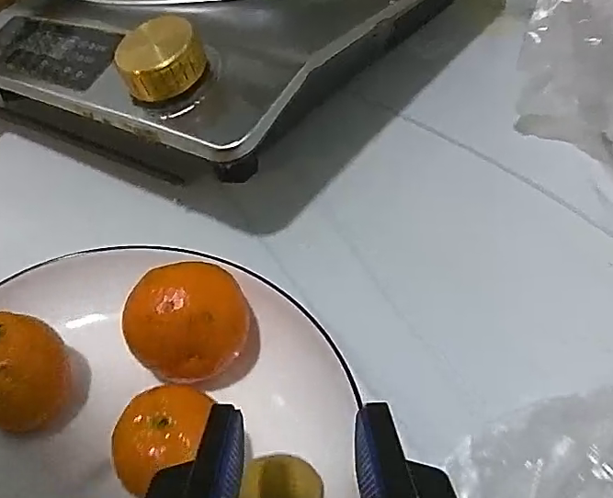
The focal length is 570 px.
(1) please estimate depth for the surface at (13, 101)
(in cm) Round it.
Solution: 39
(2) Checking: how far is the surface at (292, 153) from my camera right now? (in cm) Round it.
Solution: 33
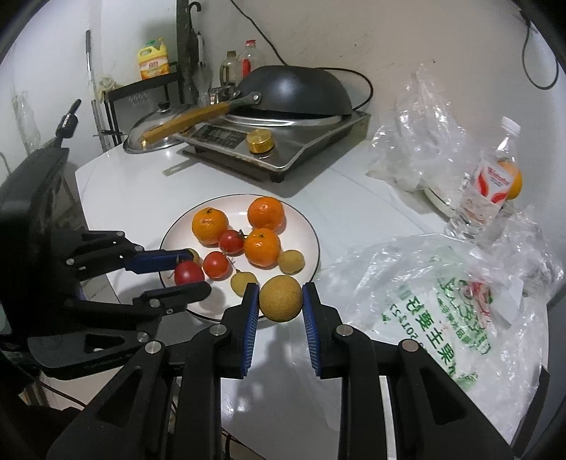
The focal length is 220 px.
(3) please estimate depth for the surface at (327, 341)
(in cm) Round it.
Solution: 7
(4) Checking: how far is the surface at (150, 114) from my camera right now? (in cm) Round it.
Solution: 55
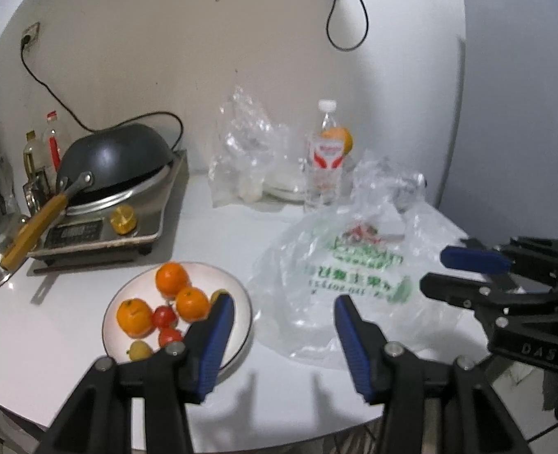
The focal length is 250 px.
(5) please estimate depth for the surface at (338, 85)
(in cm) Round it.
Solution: 66
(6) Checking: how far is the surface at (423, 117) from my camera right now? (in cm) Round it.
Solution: 75
